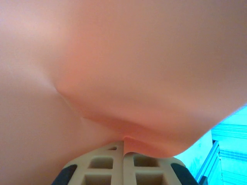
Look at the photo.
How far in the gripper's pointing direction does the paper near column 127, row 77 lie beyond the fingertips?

~0.8 cm

